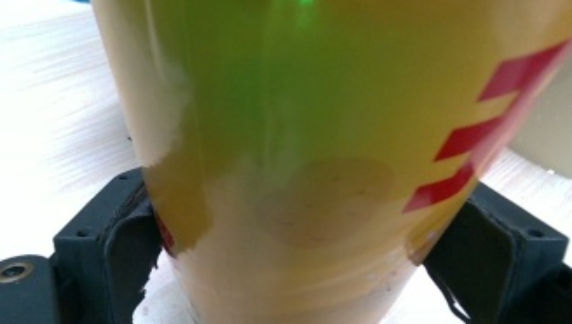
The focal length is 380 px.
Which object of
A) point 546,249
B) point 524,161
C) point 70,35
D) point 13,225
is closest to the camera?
point 546,249

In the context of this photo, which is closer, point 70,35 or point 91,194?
point 91,194

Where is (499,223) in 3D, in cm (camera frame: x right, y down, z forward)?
(4.1, 1.2, 7.6)

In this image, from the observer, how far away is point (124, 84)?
0.05 meters

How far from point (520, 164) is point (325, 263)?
0.24 m

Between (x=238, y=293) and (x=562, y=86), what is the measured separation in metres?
0.23

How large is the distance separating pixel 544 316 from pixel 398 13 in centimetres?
6.7

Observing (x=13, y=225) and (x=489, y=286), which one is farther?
(x=13, y=225)

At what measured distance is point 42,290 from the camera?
0.06 m

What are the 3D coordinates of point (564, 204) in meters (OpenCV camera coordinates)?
(0.165, 0.026, 0.236)

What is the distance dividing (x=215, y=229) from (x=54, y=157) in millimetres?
215

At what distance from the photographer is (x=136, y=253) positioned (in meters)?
0.08

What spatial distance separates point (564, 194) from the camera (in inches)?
9.52

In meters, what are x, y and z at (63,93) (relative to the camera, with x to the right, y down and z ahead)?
(-0.168, -0.052, 0.274)

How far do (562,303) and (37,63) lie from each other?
1.176 ft

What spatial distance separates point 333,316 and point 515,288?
0.113ft

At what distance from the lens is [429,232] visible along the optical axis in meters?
0.07

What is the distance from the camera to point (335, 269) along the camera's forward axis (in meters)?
0.07

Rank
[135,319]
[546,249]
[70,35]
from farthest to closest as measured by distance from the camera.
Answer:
[70,35] > [135,319] > [546,249]

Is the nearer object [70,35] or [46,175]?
[46,175]

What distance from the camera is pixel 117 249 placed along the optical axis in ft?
0.23

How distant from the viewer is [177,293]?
0.17 meters

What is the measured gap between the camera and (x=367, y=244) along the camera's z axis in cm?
6.2
